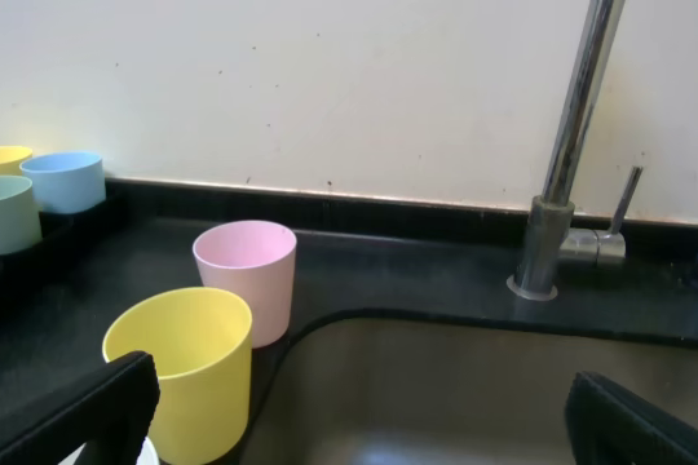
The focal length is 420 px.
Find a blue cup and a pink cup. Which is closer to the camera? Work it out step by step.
Blue cup: at (66, 173), depth ≈ 43.9 cm
Pink cup: at (243, 249), depth ≈ 34.6 cm
Depths: 34.6 < 43.9
Closer: pink cup
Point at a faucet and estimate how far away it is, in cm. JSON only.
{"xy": [557, 243], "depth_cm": 38.3}
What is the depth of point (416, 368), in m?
0.382
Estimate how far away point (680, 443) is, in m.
0.065
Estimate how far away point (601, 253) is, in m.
0.389
